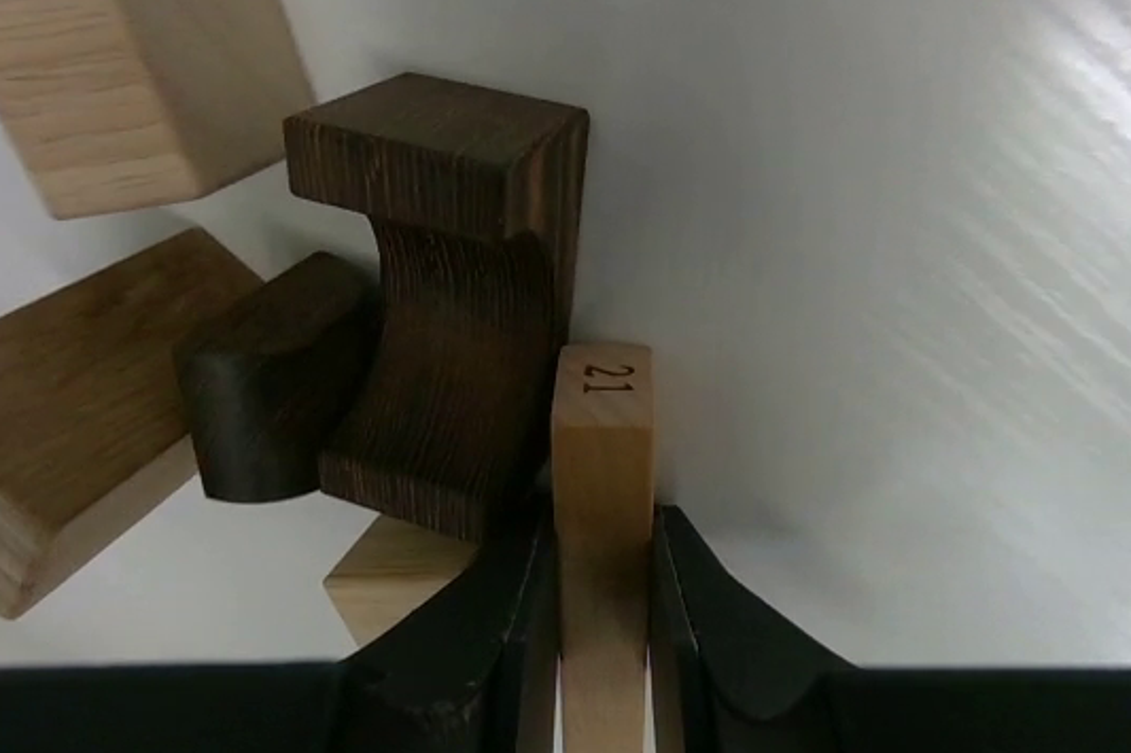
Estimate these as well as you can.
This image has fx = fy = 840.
> Is the dark brown curved block located at (268,372) too wide for the robot's fingers, which open to 0.05 meters?
Options: No | Yes
No
> For the larger tan block located at (56,442) to end up at the thin tan block located at (603,397), does it shift right or left?
Options: right | left
right
> To get the thin tan block located at (603,397) over to the tan cube located at (141,71), would it have to go right or left in the image?
Options: right | left
left
> For the thin tan block located at (603,397) to end up at the dark brown curved block located at (268,372), does it shift right or left?
Options: left | right
left
